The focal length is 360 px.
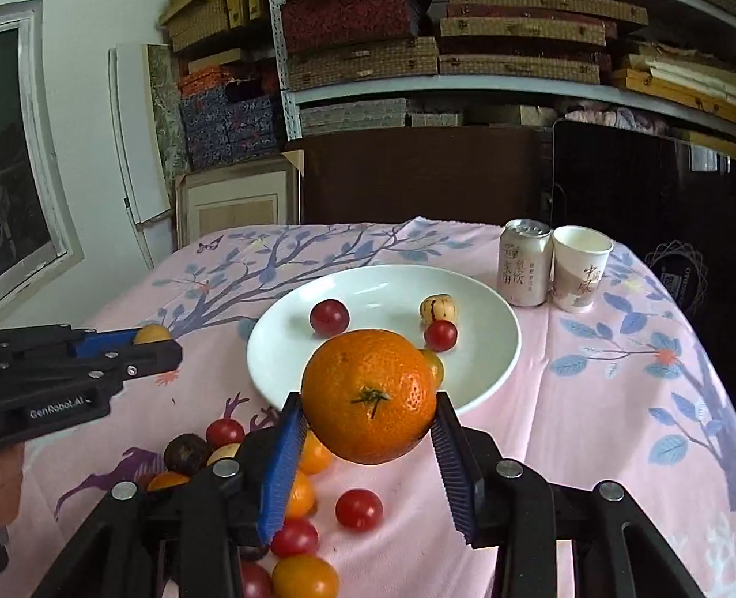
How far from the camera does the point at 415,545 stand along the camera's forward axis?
180 mm

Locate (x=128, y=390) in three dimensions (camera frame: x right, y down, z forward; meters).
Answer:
(-0.270, 0.100, 0.324)

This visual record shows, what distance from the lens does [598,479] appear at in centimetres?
18.6

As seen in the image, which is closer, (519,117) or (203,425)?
(203,425)

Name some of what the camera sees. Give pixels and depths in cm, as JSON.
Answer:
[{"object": "orange", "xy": [369, 396], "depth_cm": 9.6}]

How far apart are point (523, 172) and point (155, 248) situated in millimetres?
1506

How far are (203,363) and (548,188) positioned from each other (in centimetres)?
107.1

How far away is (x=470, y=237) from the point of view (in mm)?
559

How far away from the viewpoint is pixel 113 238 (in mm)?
1174

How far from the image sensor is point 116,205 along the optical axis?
1158mm

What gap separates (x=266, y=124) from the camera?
1.276m

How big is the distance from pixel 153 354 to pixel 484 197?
3.576 feet

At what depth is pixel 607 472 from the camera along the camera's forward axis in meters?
0.188

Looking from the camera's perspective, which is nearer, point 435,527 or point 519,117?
point 435,527

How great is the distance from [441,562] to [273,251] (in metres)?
0.537

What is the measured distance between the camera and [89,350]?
0.161 metres

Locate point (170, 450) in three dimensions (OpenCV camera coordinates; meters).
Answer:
(-0.157, 0.119, 0.232)

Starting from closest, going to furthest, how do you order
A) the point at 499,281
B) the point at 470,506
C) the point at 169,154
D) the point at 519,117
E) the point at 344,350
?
1. the point at 470,506
2. the point at 344,350
3. the point at 499,281
4. the point at 519,117
5. the point at 169,154
